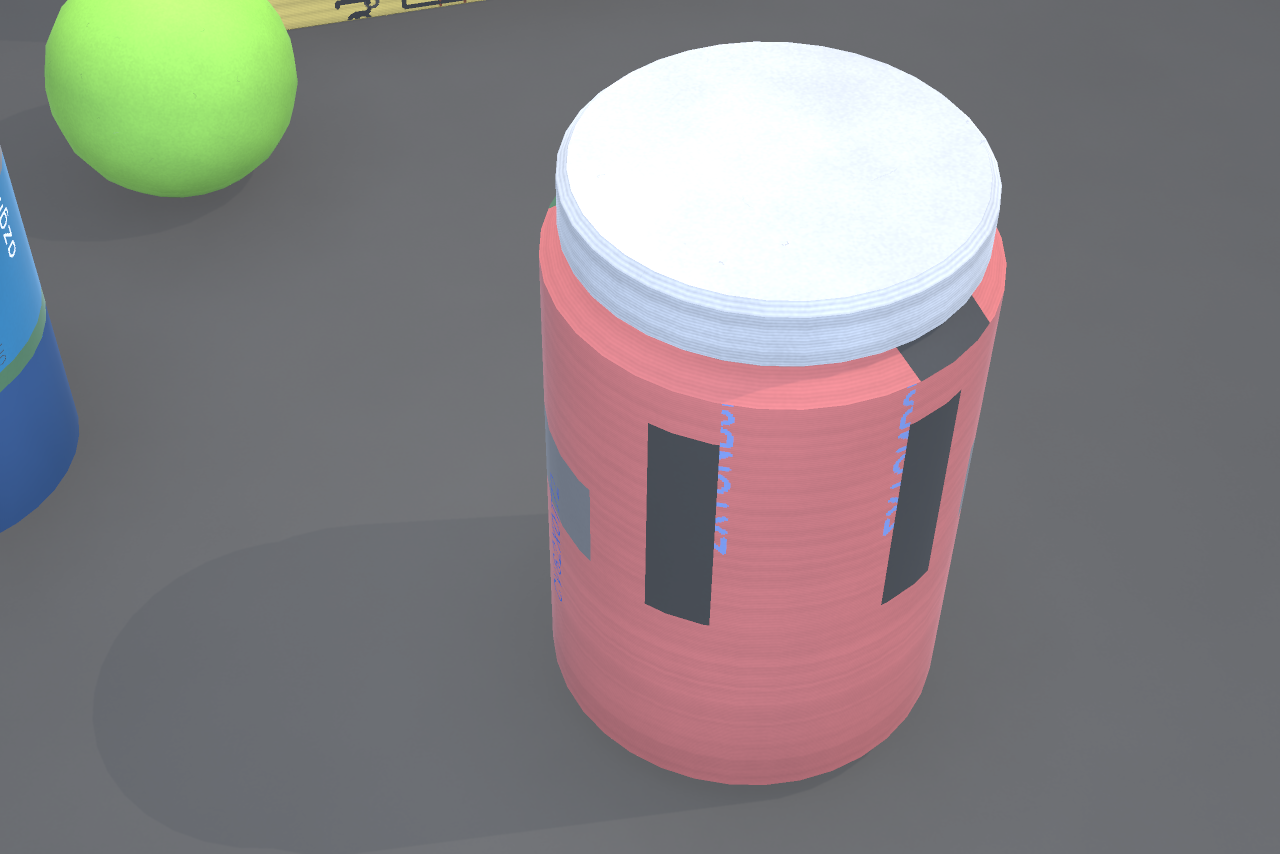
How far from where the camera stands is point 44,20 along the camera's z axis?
61.5 cm

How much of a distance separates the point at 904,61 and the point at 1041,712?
259 millimetres

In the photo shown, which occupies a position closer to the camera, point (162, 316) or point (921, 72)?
point (162, 316)

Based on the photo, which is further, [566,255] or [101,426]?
[101,426]

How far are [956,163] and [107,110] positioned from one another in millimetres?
269

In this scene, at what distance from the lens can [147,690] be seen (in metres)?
0.423

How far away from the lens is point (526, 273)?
0.527m

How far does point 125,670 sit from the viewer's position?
0.427 m

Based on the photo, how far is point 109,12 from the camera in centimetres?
50.6

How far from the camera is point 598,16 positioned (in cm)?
62.0

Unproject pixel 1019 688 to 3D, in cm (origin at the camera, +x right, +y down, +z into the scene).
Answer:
(8.7, 6.0, 42.6)

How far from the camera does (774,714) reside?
381 mm

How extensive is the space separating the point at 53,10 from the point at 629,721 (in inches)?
14.09

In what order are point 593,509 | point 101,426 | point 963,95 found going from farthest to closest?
point 963,95
point 101,426
point 593,509

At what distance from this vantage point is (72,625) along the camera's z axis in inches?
17.16

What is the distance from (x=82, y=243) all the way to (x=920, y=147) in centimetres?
28.9

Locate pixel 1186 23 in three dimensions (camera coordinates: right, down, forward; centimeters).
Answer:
(18.3, -13.5, 62.1)
